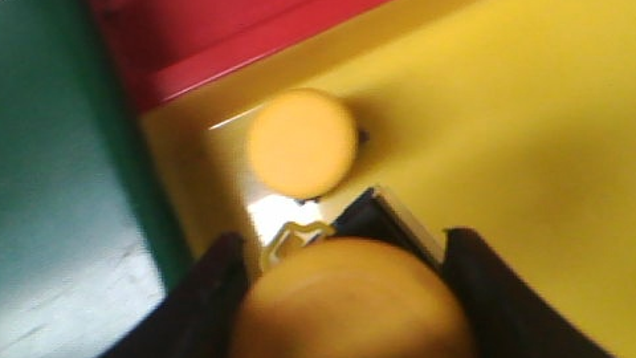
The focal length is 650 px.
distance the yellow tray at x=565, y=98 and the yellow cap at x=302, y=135 0.136m
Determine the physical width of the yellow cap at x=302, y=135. 0.038m
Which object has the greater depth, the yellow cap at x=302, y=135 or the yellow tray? The yellow tray
